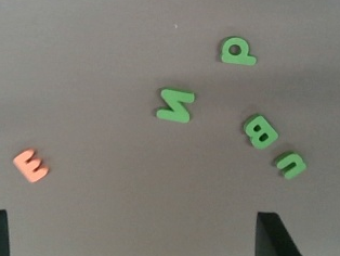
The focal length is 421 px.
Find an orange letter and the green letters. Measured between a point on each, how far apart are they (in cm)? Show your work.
Orange letter: pixel (30, 166), depth ≈ 41.5 cm
Green letters: pixel (177, 104), depth ≈ 40.2 cm
Offset in the image plane ≈ 15.7 cm
Depth offset = 41.5 − 40.2 = 1.3 cm
Straight-line distance = √(offset in the image plane² + depth offset²) = √(15.7² + 1.3²) = 15.8 cm
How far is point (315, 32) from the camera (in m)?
0.393
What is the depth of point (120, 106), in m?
0.409
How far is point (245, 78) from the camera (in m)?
0.404
